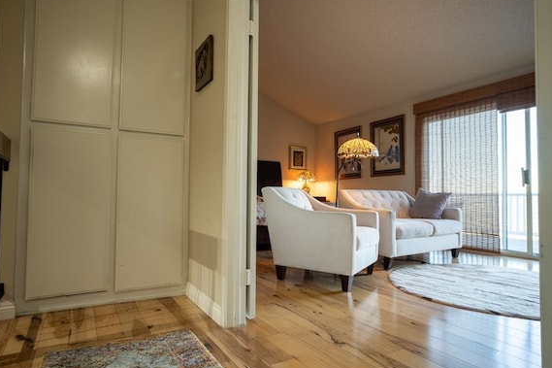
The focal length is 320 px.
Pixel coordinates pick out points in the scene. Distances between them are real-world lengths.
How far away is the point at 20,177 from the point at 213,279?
50.0 inches

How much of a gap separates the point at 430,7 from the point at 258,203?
3.02 meters

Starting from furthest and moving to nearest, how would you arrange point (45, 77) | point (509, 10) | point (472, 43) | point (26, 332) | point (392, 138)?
point (392, 138) > point (472, 43) > point (509, 10) > point (45, 77) > point (26, 332)

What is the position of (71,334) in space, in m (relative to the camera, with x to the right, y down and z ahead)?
(-1.01, 0.74, 1.61)

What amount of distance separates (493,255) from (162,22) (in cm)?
442

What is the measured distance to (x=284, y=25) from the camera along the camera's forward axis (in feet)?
14.2

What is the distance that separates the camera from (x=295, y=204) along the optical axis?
2750 mm

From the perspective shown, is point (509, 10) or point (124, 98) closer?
point (124, 98)

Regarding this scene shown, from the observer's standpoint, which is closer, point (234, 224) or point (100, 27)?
point (234, 224)

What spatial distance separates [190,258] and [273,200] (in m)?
0.81

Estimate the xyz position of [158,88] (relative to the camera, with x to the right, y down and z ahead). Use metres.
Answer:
(-0.84, -0.68, 2.32)

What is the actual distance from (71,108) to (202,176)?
35.9 inches

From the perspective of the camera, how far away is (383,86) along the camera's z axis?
501cm

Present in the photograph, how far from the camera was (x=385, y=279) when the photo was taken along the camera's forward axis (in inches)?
110

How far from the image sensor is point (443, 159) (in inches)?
184

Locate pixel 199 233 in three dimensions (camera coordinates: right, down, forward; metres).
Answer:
(-0.51, 0.33, 2.16)

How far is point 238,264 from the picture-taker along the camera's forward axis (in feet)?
5.77

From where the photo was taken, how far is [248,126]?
6.06 ft

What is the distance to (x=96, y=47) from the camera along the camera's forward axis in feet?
7.01

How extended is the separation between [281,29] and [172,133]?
2.84 metres

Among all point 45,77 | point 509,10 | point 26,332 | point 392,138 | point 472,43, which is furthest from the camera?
point 392,138

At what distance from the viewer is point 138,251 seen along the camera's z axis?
2199 millimetres
